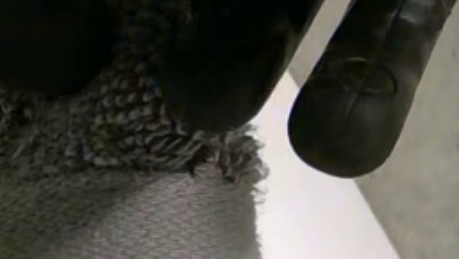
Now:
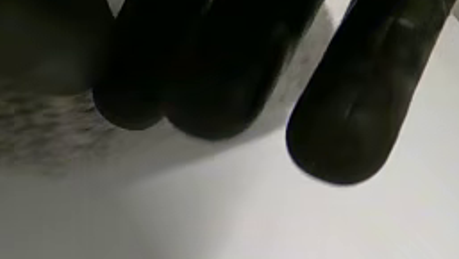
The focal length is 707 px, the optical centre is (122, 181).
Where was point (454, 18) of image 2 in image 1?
hidden
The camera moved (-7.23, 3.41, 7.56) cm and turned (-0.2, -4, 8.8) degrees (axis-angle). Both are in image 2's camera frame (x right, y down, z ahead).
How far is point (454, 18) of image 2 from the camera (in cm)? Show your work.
Same point in image 1: hidden, so can't triangulate
Estimated depth: about 60.6 cm
